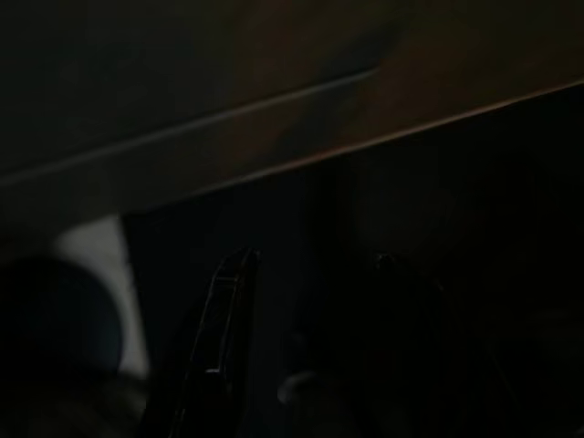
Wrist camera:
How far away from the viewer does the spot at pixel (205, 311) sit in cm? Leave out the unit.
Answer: 7.9
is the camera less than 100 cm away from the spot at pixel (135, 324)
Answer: Yes.
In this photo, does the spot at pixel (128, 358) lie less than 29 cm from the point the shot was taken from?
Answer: No.
